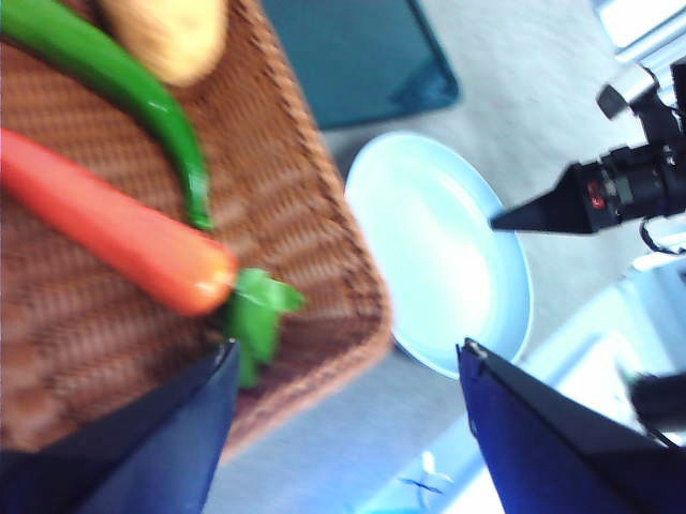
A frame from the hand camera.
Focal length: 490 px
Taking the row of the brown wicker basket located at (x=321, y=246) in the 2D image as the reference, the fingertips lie below it.
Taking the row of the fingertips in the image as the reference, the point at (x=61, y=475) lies below it.
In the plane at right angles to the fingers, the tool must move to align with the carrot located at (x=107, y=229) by 11.3 centimetres to the left and 0.4 centimetres up.
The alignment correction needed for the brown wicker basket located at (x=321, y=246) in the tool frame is 1.8 centimetres to the left and 2.4 centimetres down.
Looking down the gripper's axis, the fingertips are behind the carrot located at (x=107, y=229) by 10.3 centimetres.
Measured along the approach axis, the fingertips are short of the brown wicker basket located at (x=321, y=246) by 16.0 centimetres.
